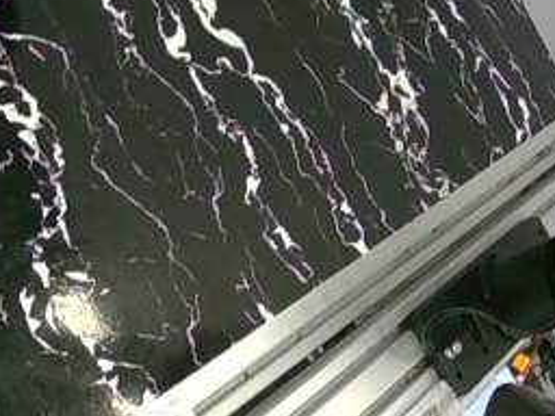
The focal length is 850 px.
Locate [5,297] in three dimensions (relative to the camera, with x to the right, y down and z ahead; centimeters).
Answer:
(-13.7, 4.5, 41.9)

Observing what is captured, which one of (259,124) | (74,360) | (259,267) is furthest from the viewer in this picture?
(259,124)

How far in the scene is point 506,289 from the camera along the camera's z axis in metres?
0.622

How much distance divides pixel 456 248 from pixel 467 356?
0.316 feet

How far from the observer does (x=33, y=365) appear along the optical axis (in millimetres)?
415

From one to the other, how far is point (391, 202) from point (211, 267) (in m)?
0.179

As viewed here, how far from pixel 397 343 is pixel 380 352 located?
19 mm

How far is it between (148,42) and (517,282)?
310mm

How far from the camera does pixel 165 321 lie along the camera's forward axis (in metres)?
0.472

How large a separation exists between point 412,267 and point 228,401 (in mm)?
202

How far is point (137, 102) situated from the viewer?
51.4 centimetres

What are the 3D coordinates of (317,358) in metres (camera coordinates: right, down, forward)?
(0.026, 0.097, 0.538)

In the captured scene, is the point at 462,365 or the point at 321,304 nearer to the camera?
the point at 321,304

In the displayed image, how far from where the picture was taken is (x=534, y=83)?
0.819 m

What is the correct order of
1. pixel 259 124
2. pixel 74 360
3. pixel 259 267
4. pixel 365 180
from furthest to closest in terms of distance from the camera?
pixel 365 180
pixel 259 124
pixel 259 267
pixel 74 360

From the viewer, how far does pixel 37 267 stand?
17.15 inches

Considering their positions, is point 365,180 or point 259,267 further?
point 365,180

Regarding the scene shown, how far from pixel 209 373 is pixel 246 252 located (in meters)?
0.084

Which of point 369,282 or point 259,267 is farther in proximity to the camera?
point 369,282

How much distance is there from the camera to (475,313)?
619mm

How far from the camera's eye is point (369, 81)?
0.663 m

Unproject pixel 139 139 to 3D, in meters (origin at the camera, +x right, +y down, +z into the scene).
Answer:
(-0.082, -0.040, 0.505)

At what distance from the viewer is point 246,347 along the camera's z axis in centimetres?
50.1
